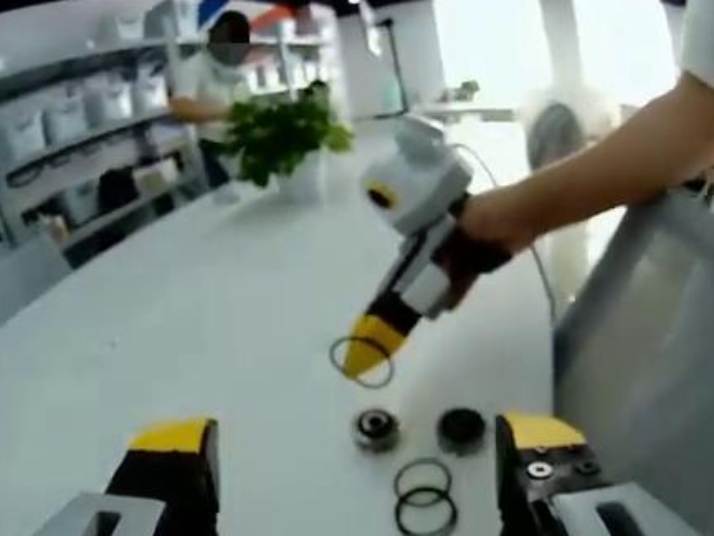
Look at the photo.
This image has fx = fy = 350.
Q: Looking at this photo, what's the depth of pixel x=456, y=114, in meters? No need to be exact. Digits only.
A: 3.49
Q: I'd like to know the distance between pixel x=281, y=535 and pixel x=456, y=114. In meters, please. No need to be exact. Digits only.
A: 3.95
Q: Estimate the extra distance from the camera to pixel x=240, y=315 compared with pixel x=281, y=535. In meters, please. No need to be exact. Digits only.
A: 0.29
